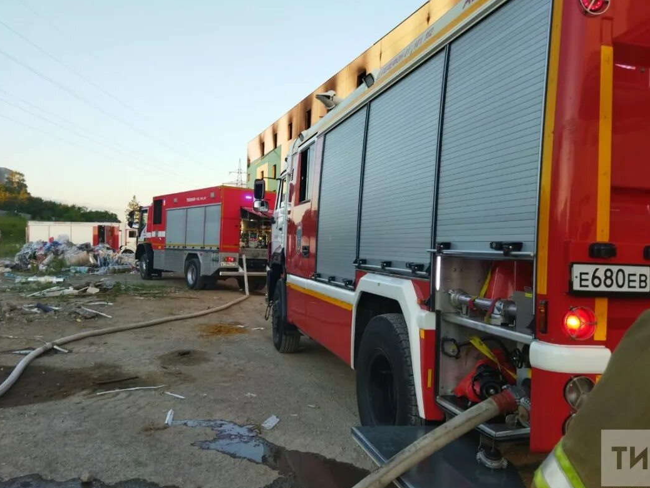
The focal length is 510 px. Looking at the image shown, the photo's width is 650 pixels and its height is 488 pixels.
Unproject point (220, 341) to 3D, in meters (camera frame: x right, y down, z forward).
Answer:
(-1.68, 1.57, 8.11)

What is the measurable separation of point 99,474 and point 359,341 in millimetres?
2163

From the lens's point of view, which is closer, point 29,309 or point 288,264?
point 288,264

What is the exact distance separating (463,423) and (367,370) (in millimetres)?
1632

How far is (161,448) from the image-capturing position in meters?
4.00

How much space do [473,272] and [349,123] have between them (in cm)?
238

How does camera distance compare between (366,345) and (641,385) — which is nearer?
(641,385)

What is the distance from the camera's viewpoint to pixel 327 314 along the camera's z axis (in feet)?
17.0

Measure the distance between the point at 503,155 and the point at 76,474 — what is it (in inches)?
138

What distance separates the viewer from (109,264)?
24.8 metres

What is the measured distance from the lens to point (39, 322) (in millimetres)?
9418

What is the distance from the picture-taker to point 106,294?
533 inches

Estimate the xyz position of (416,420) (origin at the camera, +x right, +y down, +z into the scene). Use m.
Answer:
(0.57, 1.10, 3.18)

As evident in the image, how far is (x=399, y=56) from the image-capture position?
402cm

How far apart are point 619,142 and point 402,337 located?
1737 mm

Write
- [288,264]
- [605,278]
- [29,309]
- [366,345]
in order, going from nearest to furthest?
[605,278] < [366,345] < [288,264] < [29,309]

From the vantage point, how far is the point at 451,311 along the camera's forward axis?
10.0 feet

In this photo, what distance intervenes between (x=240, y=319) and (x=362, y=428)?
785 centimetres

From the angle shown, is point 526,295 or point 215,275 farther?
point 215,275

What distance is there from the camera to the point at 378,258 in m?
4.04

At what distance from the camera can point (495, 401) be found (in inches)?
96.7

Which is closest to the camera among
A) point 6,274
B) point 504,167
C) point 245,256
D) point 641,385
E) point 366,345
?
point 641,385

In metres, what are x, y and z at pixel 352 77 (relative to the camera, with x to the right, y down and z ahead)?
(1.20, -7.21, 21.85)
